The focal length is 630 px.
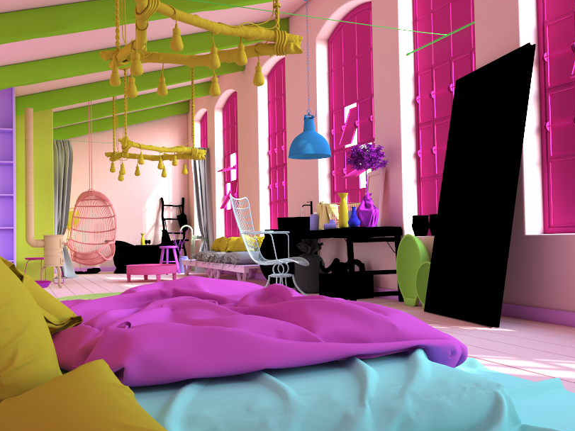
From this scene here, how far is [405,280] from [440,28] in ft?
8.76

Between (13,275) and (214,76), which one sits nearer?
(13,275)

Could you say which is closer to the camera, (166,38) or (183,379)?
(183,379)

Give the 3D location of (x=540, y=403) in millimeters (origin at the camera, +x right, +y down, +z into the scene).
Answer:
(1053, 785, 2663)

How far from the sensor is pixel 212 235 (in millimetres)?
13474

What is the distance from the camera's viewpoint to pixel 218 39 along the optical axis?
930cm

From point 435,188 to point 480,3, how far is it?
1.91 meters

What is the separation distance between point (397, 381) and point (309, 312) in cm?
48

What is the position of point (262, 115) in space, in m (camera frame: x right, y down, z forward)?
(-0.44, -1.75, 11.06)

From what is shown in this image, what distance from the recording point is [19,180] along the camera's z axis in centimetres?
1087

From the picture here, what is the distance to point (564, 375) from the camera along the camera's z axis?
3201mm

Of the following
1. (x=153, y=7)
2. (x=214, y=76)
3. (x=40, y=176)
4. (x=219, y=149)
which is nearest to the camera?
(x=153, y=7)

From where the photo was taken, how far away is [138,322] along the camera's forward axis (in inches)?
98.2

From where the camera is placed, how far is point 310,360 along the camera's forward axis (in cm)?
223

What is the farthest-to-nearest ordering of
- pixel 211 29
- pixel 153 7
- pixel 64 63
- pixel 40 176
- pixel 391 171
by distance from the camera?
pixel 40 176 > pixel 64 63 > pixel 391 171 > pixel 211 29 > pixel 153 7

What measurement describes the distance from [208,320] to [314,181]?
6618 millimetres

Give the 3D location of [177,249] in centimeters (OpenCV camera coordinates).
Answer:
(-246, 75, 1399)

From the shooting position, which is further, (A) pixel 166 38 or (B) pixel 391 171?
(A) pixel 166 38

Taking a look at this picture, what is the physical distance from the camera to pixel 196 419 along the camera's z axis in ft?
5.92

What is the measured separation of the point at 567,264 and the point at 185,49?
6193 millimetres

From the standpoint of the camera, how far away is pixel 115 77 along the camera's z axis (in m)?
5.66

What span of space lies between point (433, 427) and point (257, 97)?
9479 mm

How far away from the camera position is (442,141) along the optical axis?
666cm
